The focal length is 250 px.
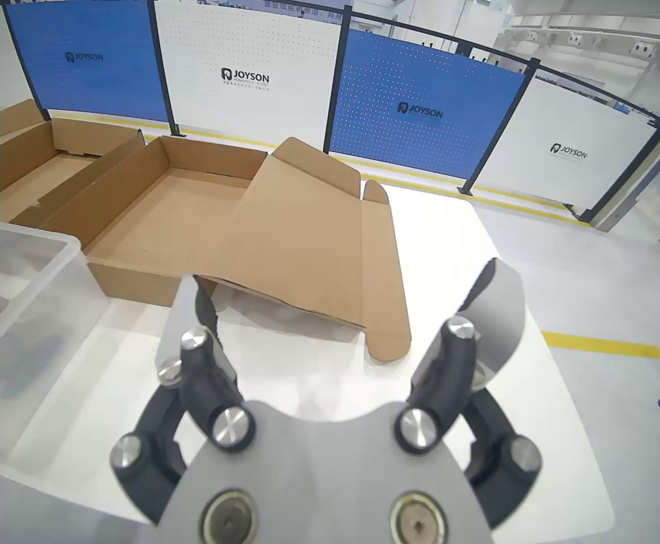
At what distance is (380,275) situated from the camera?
38.2 cm

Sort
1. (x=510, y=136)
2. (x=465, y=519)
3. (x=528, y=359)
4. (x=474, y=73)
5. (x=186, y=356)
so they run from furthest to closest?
(x=510, y=136) > (x=474, y=73) > (x=528, y=359) > (x=186, y=356) > (x=465, y=519)

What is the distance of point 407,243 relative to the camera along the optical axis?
1.473ft

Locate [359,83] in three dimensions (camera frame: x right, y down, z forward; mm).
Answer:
(251, -1455, 1957)

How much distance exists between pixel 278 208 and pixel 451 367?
0.345 metres

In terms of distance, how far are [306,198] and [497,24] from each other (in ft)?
9.791

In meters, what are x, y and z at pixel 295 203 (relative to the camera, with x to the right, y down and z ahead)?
(-0.054, -0.096, 0.402)

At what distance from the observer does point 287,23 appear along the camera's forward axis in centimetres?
171.9

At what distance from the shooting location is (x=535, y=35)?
2.067 meters

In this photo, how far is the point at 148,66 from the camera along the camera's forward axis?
77.41 inches

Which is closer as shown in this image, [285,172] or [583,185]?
[285,172]

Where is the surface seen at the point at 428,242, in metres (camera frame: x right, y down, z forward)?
(0.187, -0.038, 0.462)

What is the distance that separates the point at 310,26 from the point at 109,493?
247.2 centimetres

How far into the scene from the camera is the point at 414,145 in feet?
7.412

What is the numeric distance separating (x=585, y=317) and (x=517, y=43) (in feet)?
8.298

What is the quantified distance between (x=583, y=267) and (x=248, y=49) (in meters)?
3.175

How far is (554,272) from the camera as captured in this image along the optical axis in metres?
1.752

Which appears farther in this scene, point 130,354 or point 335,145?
point 335,145

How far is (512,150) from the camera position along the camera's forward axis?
2156 millimetres

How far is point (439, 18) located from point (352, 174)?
8.571 feet

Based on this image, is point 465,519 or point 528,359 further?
point 528,359

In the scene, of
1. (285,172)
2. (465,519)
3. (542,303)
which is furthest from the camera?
(542,303)

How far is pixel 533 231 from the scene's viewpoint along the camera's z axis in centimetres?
211.2
